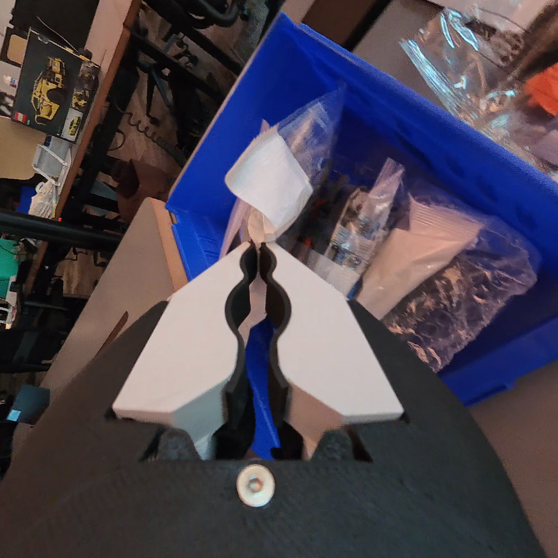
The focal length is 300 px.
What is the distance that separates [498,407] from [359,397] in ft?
0.617

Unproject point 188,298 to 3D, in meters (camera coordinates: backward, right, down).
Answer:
(-0.094, -0.029, 0.006)

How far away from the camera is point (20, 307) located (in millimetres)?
1922

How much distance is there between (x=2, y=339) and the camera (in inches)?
70.27

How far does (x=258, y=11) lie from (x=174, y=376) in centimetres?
225.6

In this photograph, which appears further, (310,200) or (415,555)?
(310,200)

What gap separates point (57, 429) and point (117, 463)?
0.052ft

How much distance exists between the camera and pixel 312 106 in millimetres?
150

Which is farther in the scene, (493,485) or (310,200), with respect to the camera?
(310,200)

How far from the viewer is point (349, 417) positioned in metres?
0.065

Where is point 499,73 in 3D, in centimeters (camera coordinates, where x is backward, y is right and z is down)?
(-20.9, 14.4, -13.5)

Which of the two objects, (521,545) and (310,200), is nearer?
(521,545)

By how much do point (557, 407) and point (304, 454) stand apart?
151 millimetres

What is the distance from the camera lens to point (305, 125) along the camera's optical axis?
0.144m

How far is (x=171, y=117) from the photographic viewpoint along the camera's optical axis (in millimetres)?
2303

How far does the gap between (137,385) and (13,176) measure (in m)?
2.063

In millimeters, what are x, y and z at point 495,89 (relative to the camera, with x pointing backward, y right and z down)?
(-211, 142, -126)

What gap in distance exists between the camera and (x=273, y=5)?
128.0cm

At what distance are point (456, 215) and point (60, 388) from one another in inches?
36.96

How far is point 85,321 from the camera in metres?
0.693

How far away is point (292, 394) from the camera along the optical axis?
0.228ft
